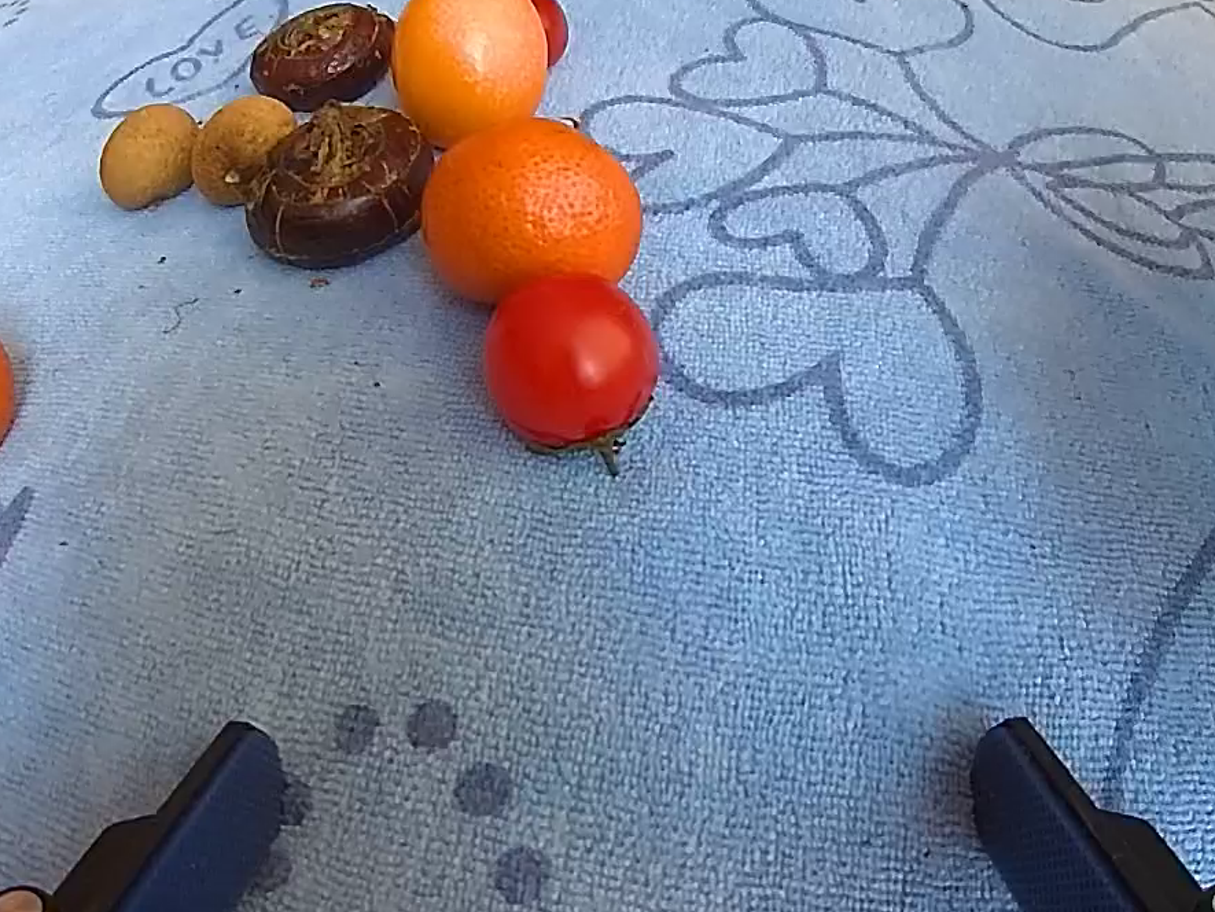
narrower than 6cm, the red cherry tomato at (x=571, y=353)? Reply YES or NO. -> YES
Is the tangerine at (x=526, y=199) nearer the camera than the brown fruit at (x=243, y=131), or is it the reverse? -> the tangerine
